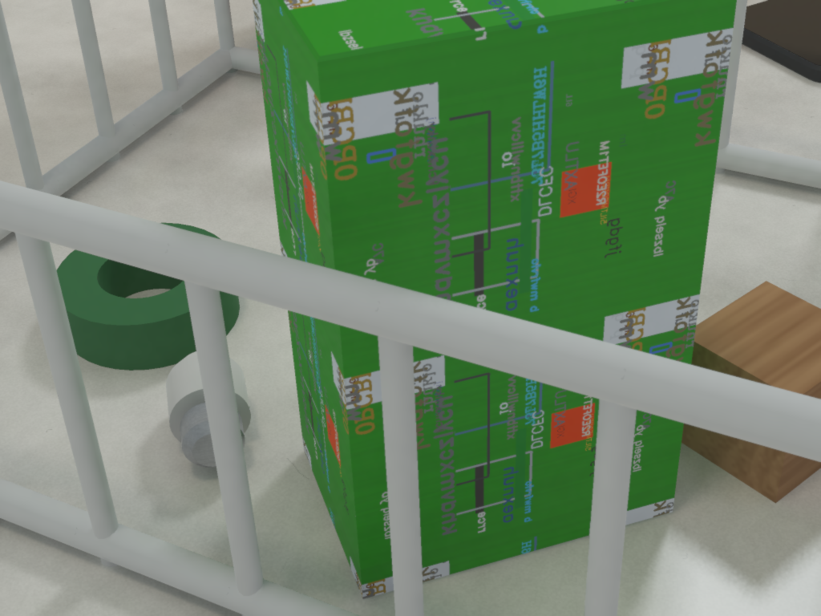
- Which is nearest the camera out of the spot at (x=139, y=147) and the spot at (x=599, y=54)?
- the spot at (x=599, y=54)
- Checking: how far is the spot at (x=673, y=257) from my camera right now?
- approx. 307 millimetres
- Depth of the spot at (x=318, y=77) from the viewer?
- approx. 249 millimetres
